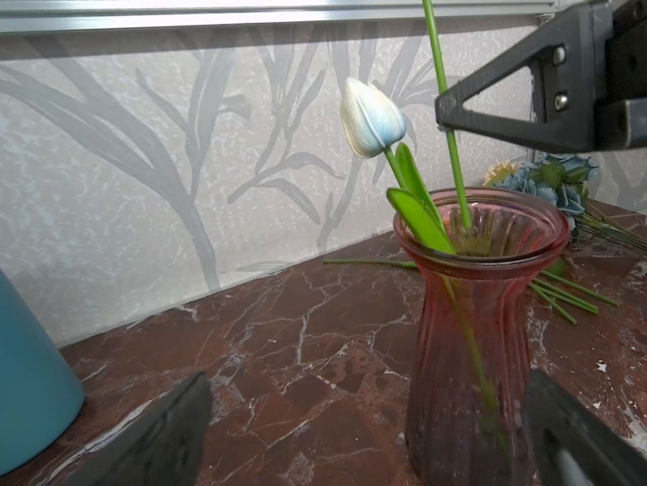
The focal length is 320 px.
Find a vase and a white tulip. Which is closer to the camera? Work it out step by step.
Vase: at (467, 435), depth ≈ 21.1 cm
White tulip: at (373, 119), depth ≈ 17.6 cm
Compare the depths: 17.6 < 21.1
Answer: white tulip
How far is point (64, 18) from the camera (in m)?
0.365
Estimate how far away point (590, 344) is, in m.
0.367
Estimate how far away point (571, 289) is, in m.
0.454
